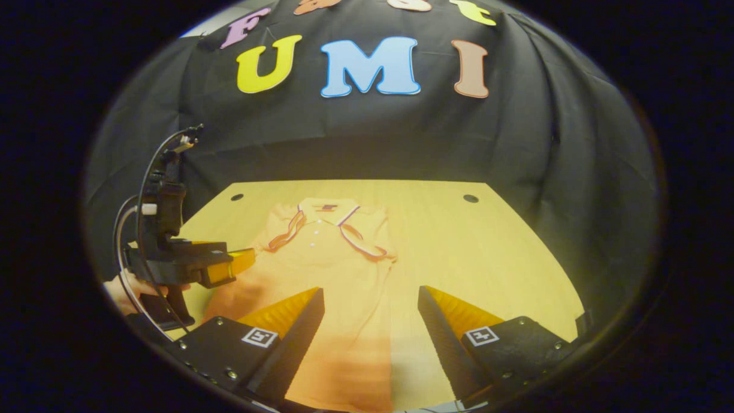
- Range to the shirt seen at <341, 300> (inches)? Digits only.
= 11.1
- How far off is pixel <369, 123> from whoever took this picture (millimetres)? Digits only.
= 620
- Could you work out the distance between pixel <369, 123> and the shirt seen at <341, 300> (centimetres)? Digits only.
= 61.3
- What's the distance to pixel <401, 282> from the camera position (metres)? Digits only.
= 0.317
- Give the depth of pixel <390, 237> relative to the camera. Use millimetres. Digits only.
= 426
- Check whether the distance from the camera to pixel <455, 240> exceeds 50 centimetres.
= No
